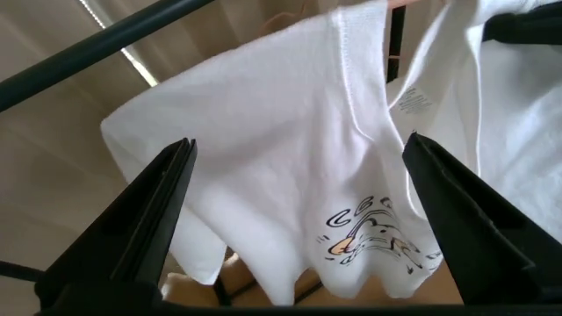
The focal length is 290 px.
Query: i need the depth for the surface at (236,270)
Use a full sentence.
Result: Measured from the camera, the surface at (236,270) is 1.336 meters away.
Query: i need the depth for the surface at (49,129)
Use a full sentence.
Result: Measured from the camera, the surface at (49,129) is 0.568 meters away.
Query: i need the depth for the surface at (225,45)
Use a full sentence.
Result: Measured from the camera, the surface at (225,45) is 0.627 meters away.
Query: i need the depth for the surface at (131,65)
Use a full sentence.
Result: Measured from the camera, the surface at (131,65) is 0.572 meters away.
Query: i need the depth for the surface at (151,42)
Use a full sentence.
Result: Measured from the camera, the surface at (151,42) is 0.562 meters away.
Query: i need the depth for the surface at (93,193)
Use a full sentence.
Result: Measured from the camera, the surface at (93,193) is 0.732 meters away.
